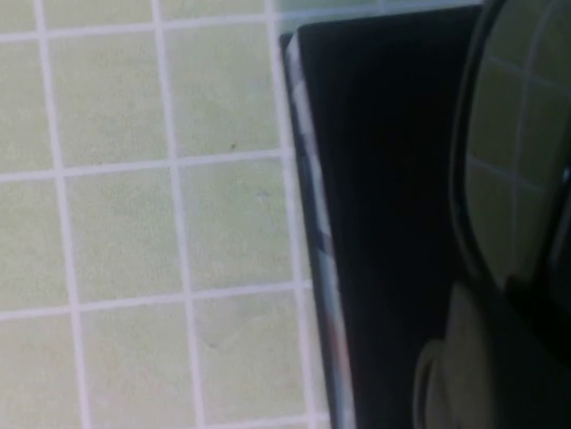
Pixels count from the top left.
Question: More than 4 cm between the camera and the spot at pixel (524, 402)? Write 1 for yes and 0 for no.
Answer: 1

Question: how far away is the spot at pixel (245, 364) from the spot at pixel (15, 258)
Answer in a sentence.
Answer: The distance is about 9.0 cm.

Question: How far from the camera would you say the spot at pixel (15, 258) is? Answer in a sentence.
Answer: I'd estimate 22.5 cm.

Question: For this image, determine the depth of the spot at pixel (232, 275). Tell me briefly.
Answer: 23.0 cm.

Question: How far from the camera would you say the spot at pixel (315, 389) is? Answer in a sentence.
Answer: It's 23.2 cm away.

